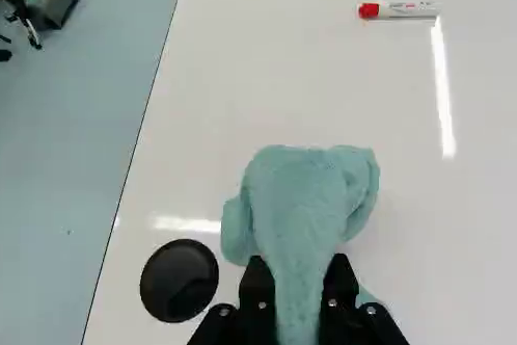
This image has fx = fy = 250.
1. Would the black round disc have to move rightward in the picture to reach its centre? Answer in JSON.
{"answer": "yes"}
2. If you covered the half of the photo that does show the black round disc, which half would stay visible, right or left? Answer in JSON.
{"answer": "right"}
